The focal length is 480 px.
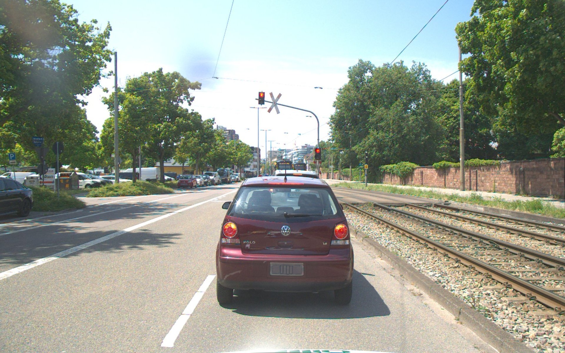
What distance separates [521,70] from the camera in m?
21.1

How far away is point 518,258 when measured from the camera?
923 centimetres

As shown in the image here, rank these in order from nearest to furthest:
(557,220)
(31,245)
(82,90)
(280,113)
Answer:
(31,245)
(557,220)
(82,90)
(280,113)

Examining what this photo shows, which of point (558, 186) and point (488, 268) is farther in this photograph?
point (558, 186)

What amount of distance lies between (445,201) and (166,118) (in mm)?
34360

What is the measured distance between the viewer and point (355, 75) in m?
72.9

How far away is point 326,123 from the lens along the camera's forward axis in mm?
79792

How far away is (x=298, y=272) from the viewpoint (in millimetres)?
5247

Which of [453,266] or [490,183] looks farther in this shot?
[490,183]

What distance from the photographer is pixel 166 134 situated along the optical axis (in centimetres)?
4910

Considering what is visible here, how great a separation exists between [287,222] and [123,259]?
430 cm

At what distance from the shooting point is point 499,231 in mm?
13157

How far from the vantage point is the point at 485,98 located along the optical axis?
29989 mm

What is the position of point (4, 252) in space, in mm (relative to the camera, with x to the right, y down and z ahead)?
(-5423, 1440, 9127)

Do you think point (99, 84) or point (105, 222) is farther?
point (99, 84)

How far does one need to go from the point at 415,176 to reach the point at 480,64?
2604 cm

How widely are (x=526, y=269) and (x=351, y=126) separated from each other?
68717 millimetres

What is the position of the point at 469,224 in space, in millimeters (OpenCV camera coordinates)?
(5815, 1525, 15115)

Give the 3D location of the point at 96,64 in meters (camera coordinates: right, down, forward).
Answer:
(-9.38, -5.12, 23.36)

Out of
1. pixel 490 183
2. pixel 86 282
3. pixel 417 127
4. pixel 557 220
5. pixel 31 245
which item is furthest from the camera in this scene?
pixel 417 127

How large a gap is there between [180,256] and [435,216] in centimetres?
1147

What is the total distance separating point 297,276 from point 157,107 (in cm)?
4549

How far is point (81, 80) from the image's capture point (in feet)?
71.5
